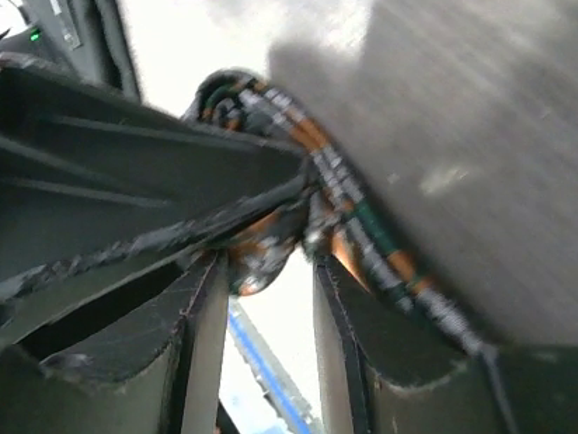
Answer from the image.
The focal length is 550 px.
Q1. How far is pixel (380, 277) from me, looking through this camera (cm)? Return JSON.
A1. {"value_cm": 13.7}

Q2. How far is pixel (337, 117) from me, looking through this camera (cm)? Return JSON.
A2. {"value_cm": 13.5}

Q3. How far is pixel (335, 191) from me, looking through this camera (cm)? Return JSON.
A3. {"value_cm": 14.2}

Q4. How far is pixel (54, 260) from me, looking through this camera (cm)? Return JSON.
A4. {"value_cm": 11.9}

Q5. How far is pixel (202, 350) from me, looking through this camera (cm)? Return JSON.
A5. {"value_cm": 9.8}

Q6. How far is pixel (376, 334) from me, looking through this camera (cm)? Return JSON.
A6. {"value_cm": 8.8}

